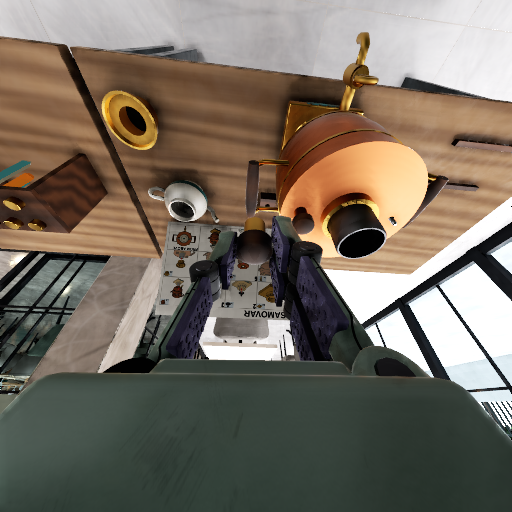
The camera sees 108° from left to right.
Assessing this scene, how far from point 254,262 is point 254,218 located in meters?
0.037

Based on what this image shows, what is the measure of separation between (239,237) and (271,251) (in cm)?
2.6

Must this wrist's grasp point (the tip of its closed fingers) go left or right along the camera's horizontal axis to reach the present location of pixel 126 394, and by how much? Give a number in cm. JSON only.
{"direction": "left", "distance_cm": 2.1}

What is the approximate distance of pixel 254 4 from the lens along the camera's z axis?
28.61 inches

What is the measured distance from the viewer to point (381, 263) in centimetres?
78.5

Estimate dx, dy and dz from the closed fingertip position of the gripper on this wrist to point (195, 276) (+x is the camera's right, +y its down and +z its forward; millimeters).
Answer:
(-28, 12, -40)

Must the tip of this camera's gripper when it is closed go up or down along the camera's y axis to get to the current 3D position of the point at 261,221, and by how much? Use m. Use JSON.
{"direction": "up", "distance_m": 0.026}

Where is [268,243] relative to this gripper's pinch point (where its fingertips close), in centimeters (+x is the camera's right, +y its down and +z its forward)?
(1.0, -0.7, 0.1)

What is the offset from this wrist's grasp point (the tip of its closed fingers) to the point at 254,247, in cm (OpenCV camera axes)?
(0.0, -0.4, -0.1)

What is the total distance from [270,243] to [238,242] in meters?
0.023

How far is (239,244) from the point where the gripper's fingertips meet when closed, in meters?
0.012

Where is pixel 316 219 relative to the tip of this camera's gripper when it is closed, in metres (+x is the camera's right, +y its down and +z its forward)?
(0.089, -0.051, 0.137)

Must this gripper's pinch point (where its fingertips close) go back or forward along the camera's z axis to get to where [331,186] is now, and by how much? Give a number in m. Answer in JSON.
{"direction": "forward", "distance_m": 0.098}

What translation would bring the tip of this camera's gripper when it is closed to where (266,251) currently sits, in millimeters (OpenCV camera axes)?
(9, -1, 2)

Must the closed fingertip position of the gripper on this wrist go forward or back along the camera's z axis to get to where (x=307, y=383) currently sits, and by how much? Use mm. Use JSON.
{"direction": "back", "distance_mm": 96}

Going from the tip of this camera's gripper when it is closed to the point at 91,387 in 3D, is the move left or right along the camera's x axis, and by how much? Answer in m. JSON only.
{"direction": "left", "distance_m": 0.028}

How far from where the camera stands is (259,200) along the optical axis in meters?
0.557

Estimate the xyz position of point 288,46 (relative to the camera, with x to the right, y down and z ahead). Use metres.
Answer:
(0.143, -0.920, 0.809)

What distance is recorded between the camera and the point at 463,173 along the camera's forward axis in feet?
1.597

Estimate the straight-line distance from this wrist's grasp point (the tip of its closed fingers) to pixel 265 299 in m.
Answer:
0.488
